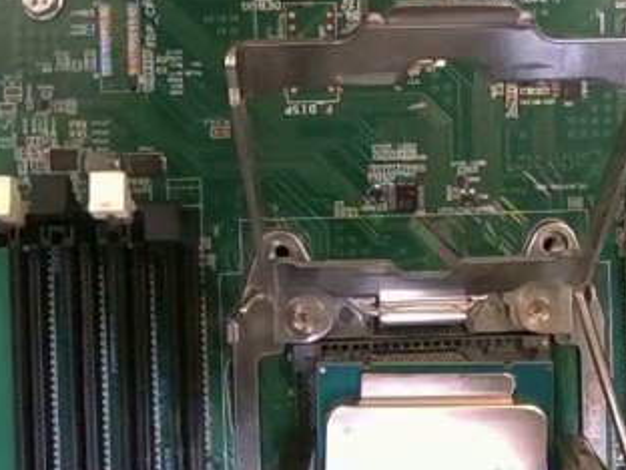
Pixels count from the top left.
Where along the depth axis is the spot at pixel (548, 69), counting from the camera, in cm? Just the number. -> 10.9
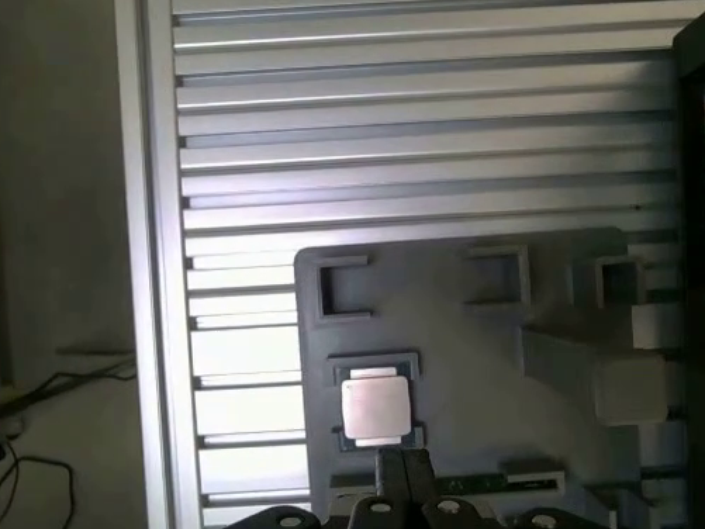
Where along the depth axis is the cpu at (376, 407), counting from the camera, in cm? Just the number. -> 33.7
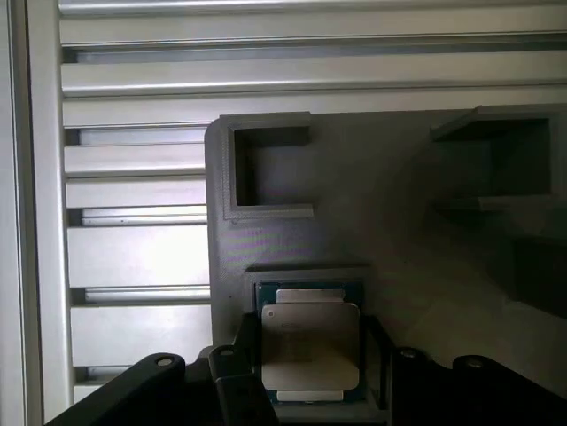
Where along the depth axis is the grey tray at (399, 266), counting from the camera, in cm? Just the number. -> 16.3
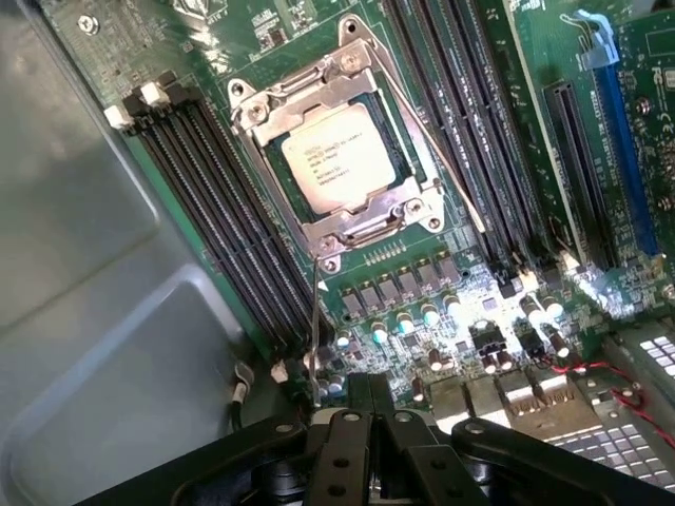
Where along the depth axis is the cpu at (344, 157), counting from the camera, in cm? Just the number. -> 18.6
